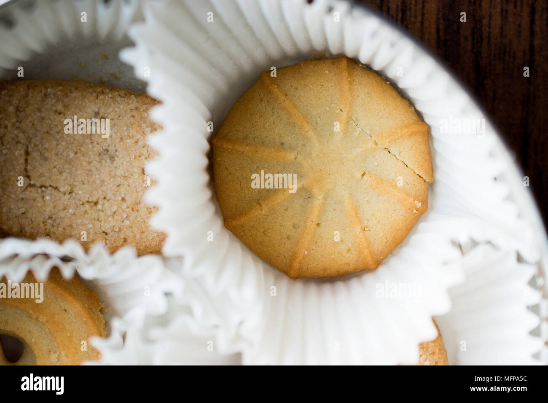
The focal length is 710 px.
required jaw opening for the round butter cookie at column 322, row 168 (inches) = 1.9
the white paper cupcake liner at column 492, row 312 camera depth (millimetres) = 161
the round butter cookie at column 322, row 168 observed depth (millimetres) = 155
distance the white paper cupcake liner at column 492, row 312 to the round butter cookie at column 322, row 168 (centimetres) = 5.1
